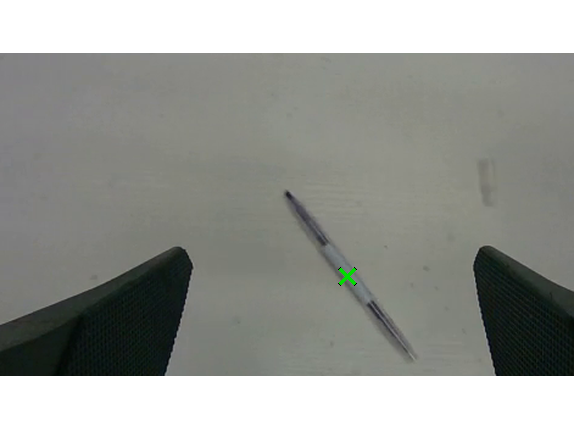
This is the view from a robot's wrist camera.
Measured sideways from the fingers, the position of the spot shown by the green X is 6 millimetres right.
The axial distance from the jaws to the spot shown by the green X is 100 millimetres.
